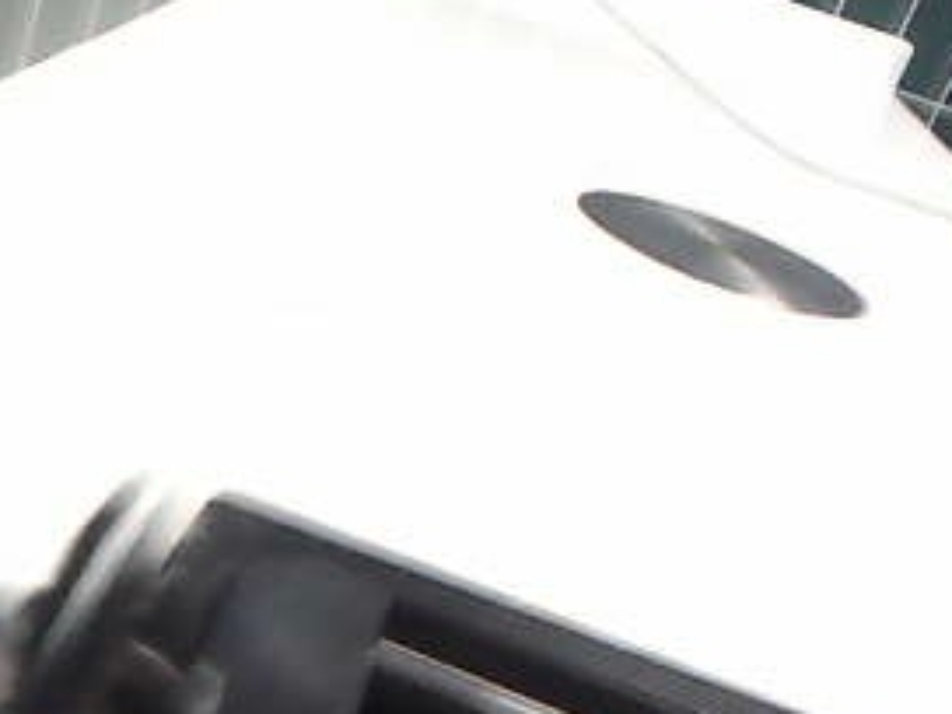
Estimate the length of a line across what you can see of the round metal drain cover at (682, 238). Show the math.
Physical span ≈ 16.5 cm
Opposite edges: (578, 200), (863, 306)
Apparent span = √((863 − 578)² + (306 − 200)²) = 304 px
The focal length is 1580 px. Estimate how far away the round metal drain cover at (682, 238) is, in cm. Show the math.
Distance from the camera = focal length × physical span ÷ apparent span = 1580 × 16.5 ÷ 304 = 85.8 cm
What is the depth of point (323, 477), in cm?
47.0
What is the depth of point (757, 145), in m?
1.237
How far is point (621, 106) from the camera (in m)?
1.207
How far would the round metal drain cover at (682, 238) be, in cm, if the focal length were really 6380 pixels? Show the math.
Distance from the camera = focal length × physical span ÷ apparent span = 6380 × 16.5 ÷ 304 = 346.3 cm
